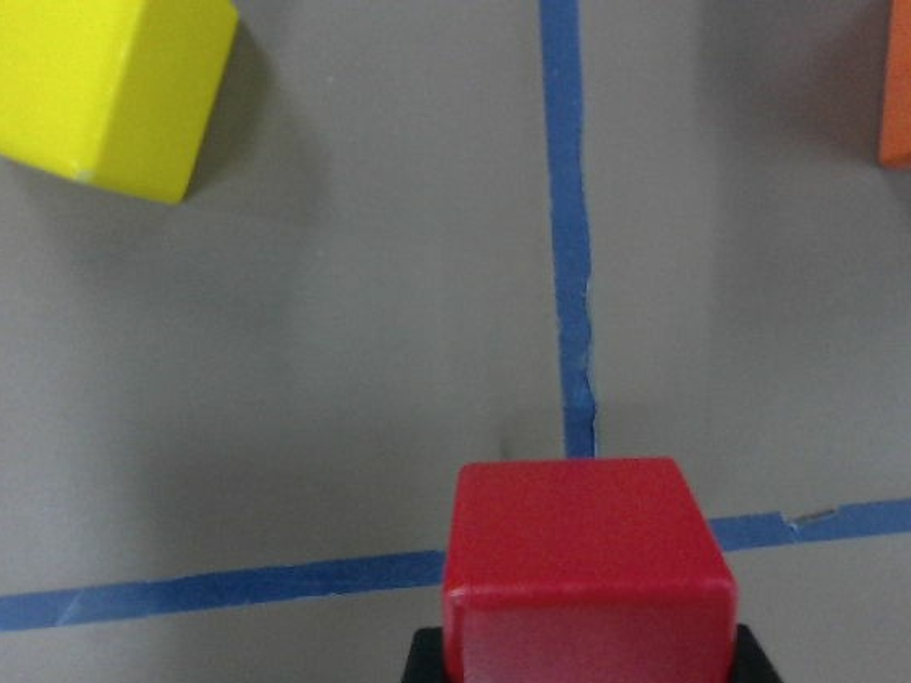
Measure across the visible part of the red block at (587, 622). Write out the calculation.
Actual span ≈ 4.9 cm
Opposite edges: (444, 622), (733, 622)
Span in the image = 733 - 444 = 289 px
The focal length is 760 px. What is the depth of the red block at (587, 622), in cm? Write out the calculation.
Depth = focal length × actual span / span in the image = 760 × 4.9 / 289 = 12.9 cm
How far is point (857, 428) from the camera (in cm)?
20.8
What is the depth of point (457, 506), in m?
0.152
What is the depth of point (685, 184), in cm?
19.6
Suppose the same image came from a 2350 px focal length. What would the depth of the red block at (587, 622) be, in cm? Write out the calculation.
Depth = focal length × actual span / span in the image = 2350 × 4.9 / 289 = 39.8 cm
